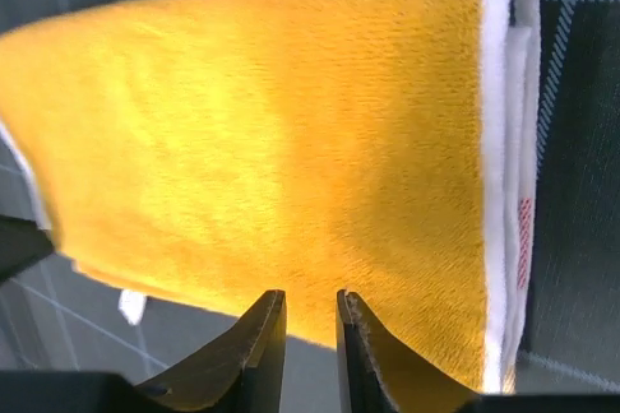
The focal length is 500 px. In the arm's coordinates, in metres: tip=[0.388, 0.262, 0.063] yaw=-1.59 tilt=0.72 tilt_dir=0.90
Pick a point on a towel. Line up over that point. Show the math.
Towel: pixel (311, 133)
Where the gripper would land: (355, 264)
Offset right in the image ≈ -0.016 m
Offset up in the image ≈ 0.043 m
Image right, in the arm's axes = (cos(yaw), sin(yaw)) = (cos(-1.59), sin(-1.59)) = (-0.019, -1.000)
Image up, in the arm's axes = (-sin(yaw), cos(yaw)) = (1.000, -0.019)
Move = offset right × image right + offset up × image up = -0.016 × (-0.019, -1.000) + 0.043 × (1.000, -0.019) = (0.043, 0.015) m
New position = tip + move = (0.388, 0.262) + (0.043, 0.015) = (0.431, 0.277) m
Distance to move = √(0.043² + 0.015²) = 0.046 m
Lined up before moving (within 0.02 m)? 0.046 ≥ 0.02, so no
